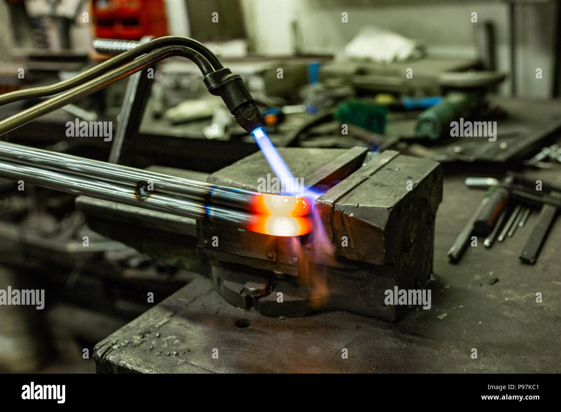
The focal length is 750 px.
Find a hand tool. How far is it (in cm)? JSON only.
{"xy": [467, 231], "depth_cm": 86.2}
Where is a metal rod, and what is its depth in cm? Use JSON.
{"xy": [509, 223], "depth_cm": 88.9}
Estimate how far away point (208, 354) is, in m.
0.696
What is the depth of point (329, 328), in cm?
72.0
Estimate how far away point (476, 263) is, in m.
0.813
